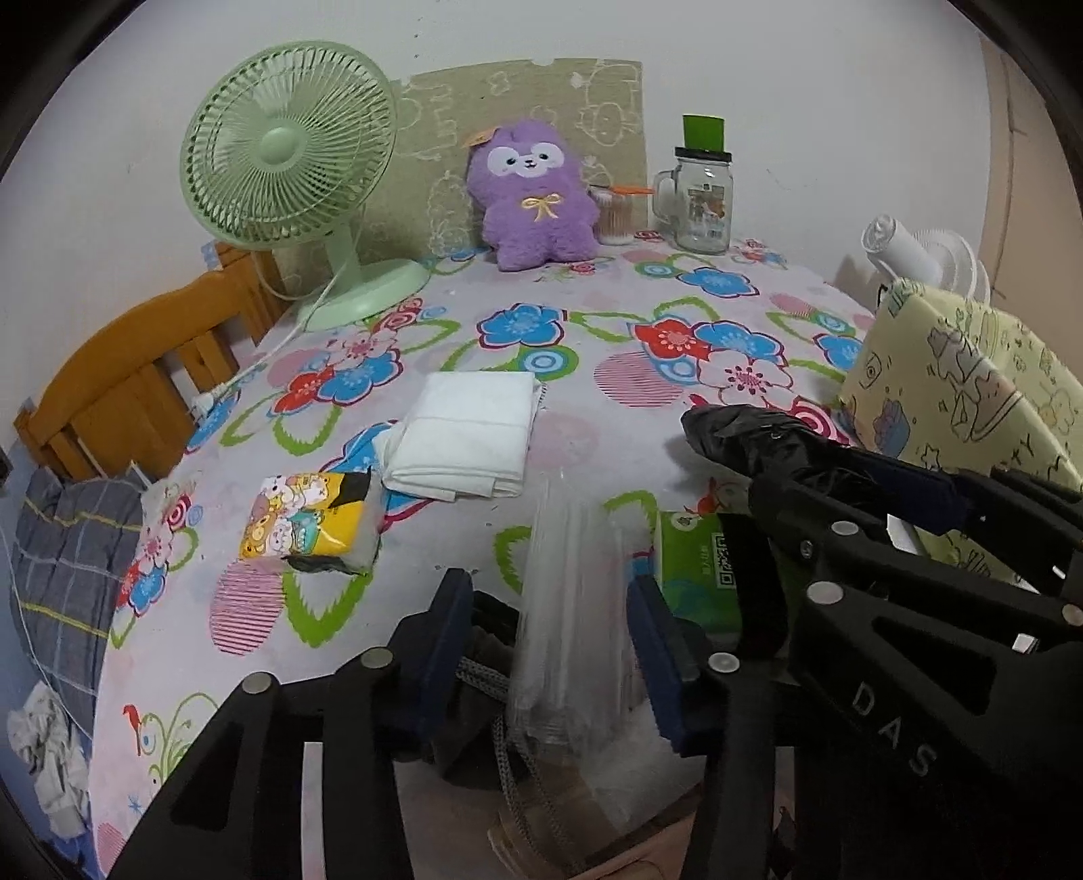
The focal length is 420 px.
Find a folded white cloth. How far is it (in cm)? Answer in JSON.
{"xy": [468, 434], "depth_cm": 20.5}
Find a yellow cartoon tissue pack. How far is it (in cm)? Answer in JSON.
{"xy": [308, 522], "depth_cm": 17.0}
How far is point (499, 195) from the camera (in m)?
0.400
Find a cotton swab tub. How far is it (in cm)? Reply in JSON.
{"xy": [616, 217], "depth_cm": 46.2}
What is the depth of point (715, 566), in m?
0.137
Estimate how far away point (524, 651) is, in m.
0.111
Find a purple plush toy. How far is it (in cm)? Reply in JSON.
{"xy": [535, 193], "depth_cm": 39.3}
